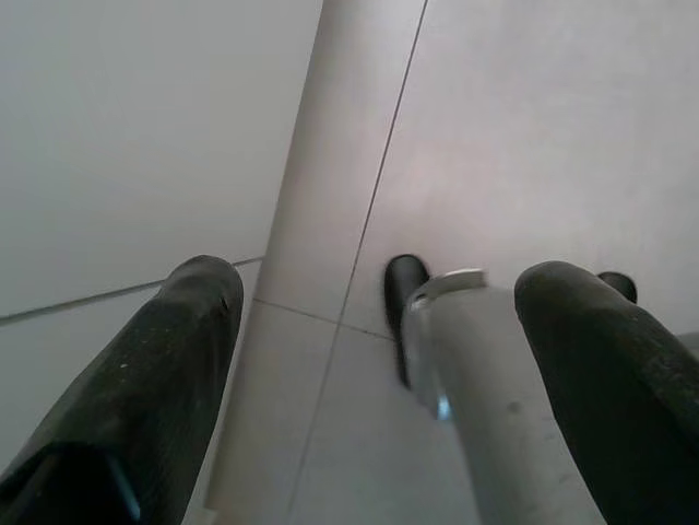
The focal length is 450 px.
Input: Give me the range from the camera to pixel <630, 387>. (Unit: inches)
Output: 2.5
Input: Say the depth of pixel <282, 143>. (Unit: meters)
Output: 0.531
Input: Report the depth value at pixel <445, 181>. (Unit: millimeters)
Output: 616
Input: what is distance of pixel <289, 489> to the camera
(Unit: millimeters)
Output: 678
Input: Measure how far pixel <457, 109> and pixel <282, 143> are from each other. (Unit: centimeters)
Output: 24.4
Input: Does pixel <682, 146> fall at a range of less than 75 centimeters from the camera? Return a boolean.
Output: True
